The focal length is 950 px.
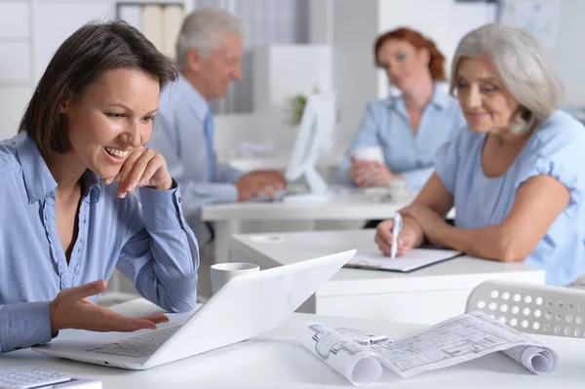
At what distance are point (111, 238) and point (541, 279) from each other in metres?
1.14

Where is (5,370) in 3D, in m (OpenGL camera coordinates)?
(-0.44, -0.27, -1.47)

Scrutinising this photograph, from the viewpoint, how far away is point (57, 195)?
188cm

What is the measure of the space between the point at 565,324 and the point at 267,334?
0.65m

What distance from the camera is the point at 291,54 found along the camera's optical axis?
6.64m

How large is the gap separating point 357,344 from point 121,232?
674mm

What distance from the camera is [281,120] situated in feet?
22.0

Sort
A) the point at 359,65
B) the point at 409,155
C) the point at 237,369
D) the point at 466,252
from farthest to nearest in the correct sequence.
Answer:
the point at 359,65
the point at 409,155
the point at 466,252
the point at 237,369

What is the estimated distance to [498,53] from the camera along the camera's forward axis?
9.03 ft

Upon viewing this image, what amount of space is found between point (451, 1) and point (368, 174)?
283 centimetres

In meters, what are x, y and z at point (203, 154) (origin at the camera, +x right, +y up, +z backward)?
(-0.37, 0.17, -3.98)

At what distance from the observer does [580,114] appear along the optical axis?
5.93 metres

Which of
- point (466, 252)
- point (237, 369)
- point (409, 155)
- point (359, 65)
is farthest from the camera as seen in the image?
point (359, 65)

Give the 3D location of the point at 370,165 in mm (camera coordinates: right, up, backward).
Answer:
(349, 130, -4230)

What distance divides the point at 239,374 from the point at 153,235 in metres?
0.58

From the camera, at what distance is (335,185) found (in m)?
4.49

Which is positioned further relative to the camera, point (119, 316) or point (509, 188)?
point (509, 188)

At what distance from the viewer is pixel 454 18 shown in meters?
6.89

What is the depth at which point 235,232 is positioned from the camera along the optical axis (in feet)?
12.2

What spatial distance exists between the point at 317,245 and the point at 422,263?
1.42 feet

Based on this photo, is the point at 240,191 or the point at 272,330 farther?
the point at 240,191

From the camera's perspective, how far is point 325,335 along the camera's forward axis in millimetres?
1625

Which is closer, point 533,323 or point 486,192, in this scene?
point 533,323
